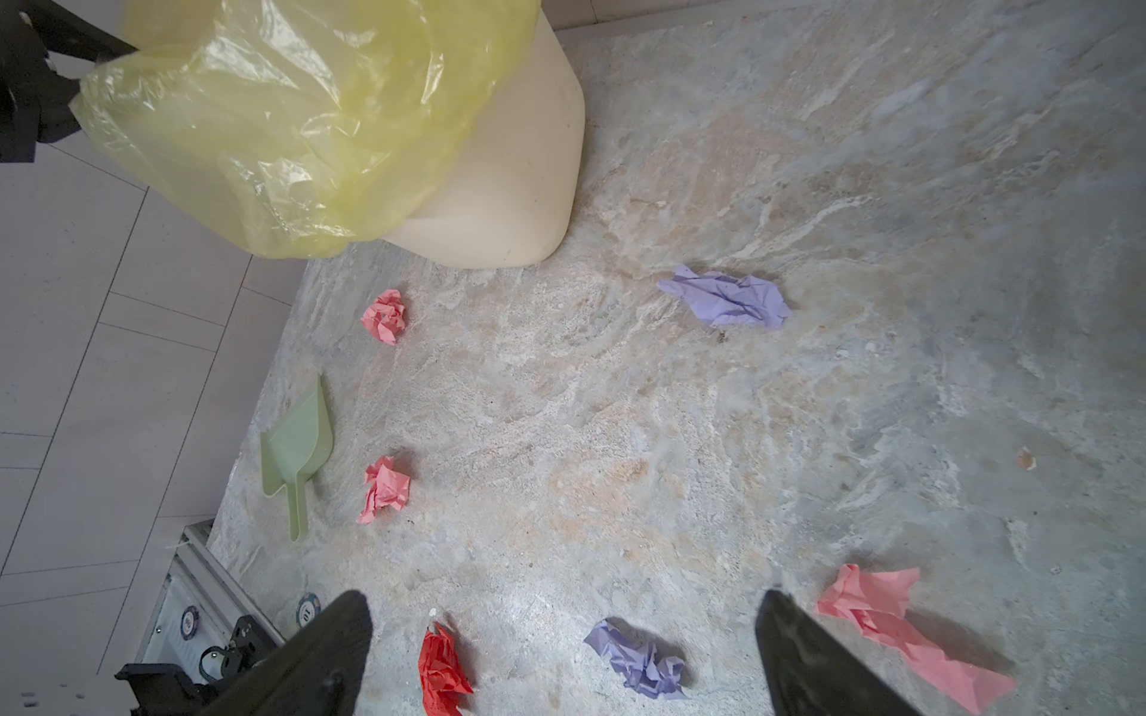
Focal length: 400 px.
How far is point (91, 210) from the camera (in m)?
0.48
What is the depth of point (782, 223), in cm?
30.9
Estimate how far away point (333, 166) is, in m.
0.20
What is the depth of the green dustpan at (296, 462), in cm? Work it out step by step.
Actual size ≈ 18.0 cm
Endpoints: (296, 403), (296, 541)
Size in the image = 541 − 403 = 138 px
Depth = focal length × actual size / size in the image = 400 × 18.0 / 138 = 52.2 cm
